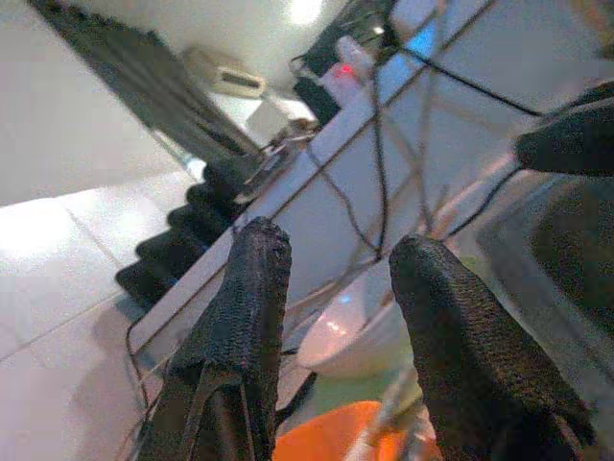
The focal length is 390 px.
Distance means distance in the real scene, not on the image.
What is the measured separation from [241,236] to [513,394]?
65mm

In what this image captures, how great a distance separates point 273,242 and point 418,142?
45.9cm

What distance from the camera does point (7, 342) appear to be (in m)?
0.610

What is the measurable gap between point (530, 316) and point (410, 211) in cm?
27.2

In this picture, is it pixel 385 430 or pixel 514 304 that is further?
pixel 514 304

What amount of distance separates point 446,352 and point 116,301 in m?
0.849

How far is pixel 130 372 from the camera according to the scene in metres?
0.718

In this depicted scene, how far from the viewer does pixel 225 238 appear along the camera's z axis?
0.619 meters

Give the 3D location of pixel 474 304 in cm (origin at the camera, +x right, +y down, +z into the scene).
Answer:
(3.1, 1.4, 7.0)

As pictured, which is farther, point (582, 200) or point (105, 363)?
point (105, 363)

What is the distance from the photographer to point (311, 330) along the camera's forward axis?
1.420 ft

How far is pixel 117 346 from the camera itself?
732 millimetres

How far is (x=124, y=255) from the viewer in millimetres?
889

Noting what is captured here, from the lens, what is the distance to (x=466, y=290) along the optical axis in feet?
0.243

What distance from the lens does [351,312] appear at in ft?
1.434

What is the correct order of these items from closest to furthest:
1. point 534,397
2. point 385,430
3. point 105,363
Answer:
point 534,397, point 385,430, point 105,363

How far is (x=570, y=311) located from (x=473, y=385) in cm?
25.0

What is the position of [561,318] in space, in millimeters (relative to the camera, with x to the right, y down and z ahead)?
(174, 61, 258)

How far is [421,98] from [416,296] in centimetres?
46.4

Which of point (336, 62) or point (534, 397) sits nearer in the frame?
point (534, 397)

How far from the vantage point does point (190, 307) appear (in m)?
0.698

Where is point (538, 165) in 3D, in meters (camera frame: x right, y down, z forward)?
(0.102, -0.028, 0.167)

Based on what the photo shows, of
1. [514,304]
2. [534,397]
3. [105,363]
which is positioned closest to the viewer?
[534,397]
